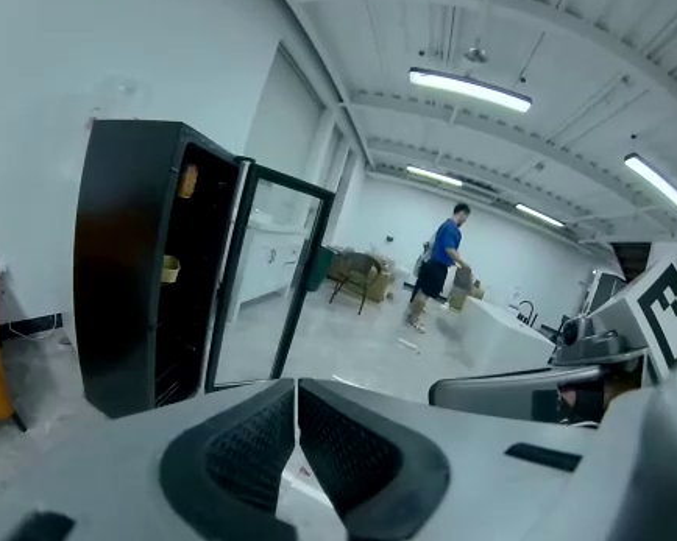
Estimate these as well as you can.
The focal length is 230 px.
What is the depth value of the surface at (456, 371)? A rough figure will do. Answer in a sentence. Answer: The surface at (456, 371) is at a depth of 216 cm.
Next: the surface at (258, 130) or the surface at (153, 309), which is closer to the camera? Answer in a sentence. Answer: Out of the surface at (258, 130) and the surface at (153, 309), closest to the camera is the surface at (153, 309).
What is the depth value of the surface at (471, 309)? A rough figure will do. Answer in a sentence. Answer: In camera coordinates, the surface at (471, 309) has a depth of 316 cm.
